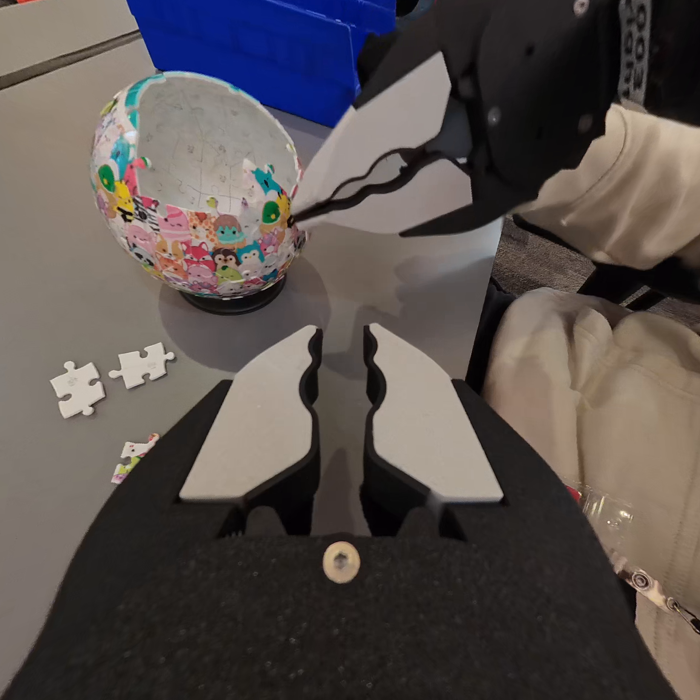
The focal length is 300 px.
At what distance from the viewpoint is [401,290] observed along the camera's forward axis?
0.285 meters

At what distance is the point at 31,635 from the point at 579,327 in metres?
0.452

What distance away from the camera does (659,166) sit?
0.689ft

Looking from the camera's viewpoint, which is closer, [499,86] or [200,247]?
[499,86]

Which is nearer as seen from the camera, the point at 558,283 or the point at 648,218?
the point at 648,218

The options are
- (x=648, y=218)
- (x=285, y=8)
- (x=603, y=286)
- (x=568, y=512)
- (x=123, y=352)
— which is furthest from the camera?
(x=603, y=286)

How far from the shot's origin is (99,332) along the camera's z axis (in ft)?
0.719

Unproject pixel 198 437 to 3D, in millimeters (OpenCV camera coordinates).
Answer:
(-38, 22, 75)

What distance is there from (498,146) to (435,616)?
0.571ft

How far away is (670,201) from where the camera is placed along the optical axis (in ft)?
0.747

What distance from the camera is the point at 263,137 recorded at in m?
0.169

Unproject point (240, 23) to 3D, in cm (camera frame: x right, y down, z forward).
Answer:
(-12.2, -36.1, 33.5)

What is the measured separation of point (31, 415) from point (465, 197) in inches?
11.24

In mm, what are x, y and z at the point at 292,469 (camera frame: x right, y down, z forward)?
(-13, 27, 67)

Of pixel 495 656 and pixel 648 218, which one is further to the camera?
pixel 648 218

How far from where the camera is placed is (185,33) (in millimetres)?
360

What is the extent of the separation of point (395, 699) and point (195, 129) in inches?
8.33

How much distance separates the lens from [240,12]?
327 millimetres

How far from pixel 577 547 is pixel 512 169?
0.517 feet

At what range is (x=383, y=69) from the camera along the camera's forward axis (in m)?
0.128

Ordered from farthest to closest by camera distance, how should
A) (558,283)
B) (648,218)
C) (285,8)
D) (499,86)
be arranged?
(558,283), (285,8), (648,218), (499,86)

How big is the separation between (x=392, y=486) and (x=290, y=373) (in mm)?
46

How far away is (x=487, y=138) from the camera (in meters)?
0.142
